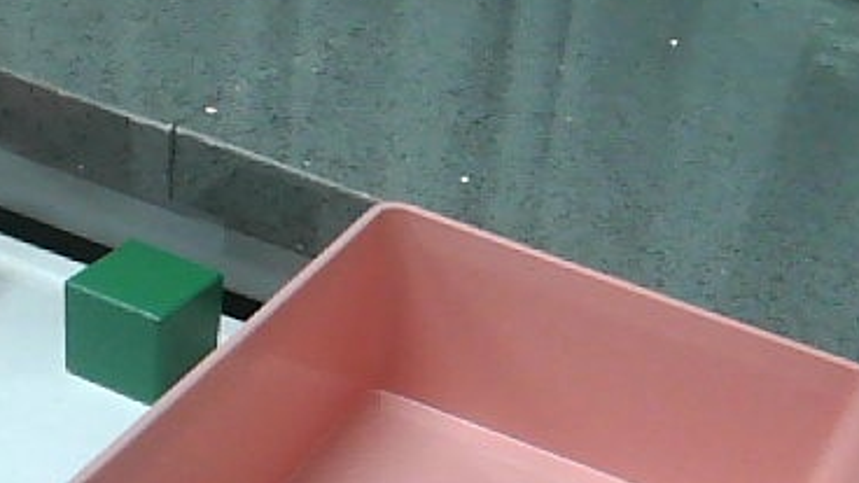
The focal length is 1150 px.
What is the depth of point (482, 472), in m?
0.532
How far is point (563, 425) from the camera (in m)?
0.546
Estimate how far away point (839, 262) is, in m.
0.597
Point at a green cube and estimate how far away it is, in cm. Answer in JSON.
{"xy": [143, 304], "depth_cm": 50.5}
